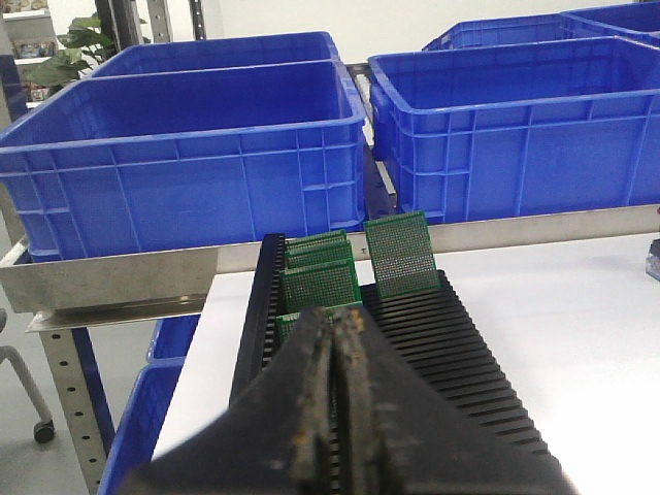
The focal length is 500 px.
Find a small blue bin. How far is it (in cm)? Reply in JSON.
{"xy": [296, 46], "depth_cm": 108.6}
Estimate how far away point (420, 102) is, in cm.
85.8
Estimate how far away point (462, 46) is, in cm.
180.1
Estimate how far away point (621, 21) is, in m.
1.11
